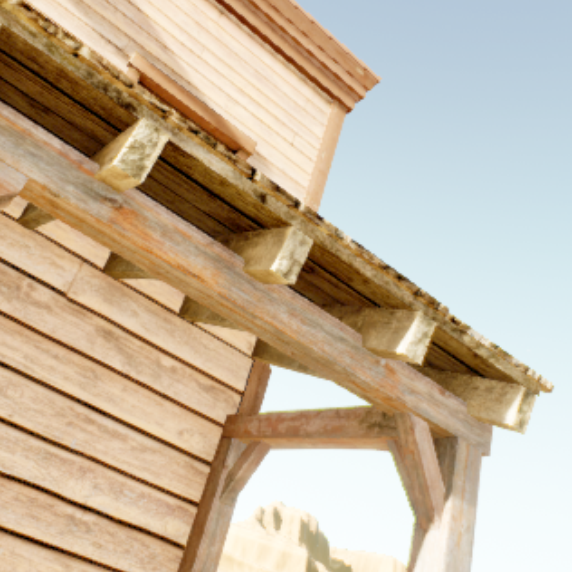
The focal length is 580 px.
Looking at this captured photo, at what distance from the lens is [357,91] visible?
5.95 metres

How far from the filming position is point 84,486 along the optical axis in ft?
11.7

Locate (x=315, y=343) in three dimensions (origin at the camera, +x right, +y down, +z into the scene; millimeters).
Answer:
(108, 212, 2347)

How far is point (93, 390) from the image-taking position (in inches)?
146

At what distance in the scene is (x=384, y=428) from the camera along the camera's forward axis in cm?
312

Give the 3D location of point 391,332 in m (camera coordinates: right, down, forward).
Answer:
(0.41, 0.17, 2.40)

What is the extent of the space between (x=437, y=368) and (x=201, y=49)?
3.43 meters

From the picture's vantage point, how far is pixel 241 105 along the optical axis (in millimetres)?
5043

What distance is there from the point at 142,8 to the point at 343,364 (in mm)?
3701

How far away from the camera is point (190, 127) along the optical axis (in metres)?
1.78

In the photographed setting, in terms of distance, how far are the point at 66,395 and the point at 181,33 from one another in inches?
124

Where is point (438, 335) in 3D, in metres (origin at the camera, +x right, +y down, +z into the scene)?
(0.63, 0.19, 2.53)

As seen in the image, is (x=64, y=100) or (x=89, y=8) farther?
(x=89, y=8)

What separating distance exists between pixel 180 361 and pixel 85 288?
0.85 m

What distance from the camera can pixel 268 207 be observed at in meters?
1.98

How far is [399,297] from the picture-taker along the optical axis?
2300 mm

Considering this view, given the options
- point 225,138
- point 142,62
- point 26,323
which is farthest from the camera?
point 225,138

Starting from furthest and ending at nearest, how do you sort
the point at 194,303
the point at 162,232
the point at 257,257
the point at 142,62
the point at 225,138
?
the point at 225,138, the point at 142,62, the point at 194,303, the point at 257,257, the point at 162,232

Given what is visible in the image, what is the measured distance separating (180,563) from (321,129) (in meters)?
3.90

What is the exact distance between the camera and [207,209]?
2273mm

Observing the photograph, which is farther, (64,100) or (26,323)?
(26,323)

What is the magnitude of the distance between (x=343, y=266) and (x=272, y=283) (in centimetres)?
28
